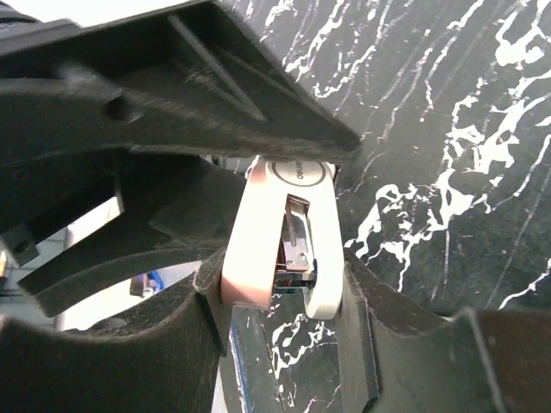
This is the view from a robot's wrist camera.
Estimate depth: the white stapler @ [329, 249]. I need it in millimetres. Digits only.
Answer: 119
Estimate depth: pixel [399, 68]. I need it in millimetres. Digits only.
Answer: 256
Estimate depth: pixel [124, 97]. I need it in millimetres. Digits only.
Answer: 106
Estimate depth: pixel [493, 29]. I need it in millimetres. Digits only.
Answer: 195
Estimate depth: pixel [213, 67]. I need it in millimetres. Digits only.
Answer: 129
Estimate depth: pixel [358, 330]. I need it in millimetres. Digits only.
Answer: 88
